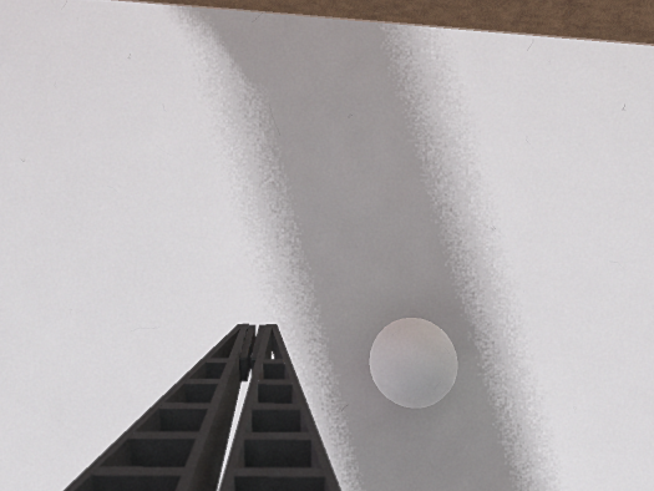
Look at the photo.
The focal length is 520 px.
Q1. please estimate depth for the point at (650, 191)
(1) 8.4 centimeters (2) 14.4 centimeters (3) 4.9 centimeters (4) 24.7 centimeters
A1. 4

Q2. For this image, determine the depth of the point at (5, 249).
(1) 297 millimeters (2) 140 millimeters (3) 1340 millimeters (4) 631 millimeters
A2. 1

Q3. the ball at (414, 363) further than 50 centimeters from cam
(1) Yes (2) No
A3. 2

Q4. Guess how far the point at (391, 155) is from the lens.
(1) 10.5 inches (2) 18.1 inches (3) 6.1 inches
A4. 1

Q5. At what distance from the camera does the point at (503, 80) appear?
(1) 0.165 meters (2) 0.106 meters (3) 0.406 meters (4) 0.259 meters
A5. 4

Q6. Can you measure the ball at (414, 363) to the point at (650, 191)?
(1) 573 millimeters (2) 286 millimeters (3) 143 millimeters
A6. 3

